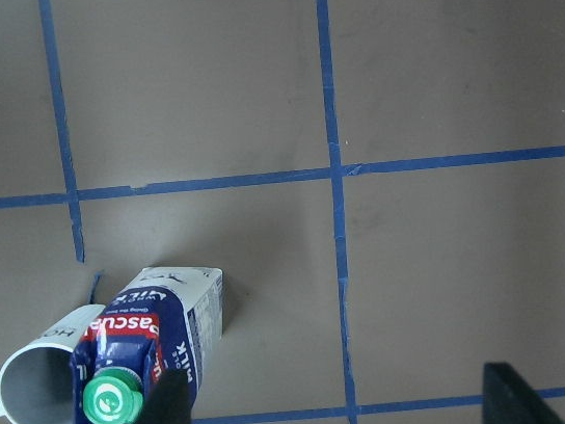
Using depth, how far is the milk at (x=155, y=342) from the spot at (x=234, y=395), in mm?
218 millimetres
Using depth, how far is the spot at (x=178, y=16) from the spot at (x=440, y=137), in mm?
258 millimetres
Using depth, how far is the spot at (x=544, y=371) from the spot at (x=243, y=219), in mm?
332 millimetres
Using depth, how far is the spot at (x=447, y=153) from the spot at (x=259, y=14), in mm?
210 millimetres
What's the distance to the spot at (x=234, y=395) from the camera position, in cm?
48.4 centimetres
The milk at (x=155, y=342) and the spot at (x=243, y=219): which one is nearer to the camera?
The milk at (x=155, y=342)
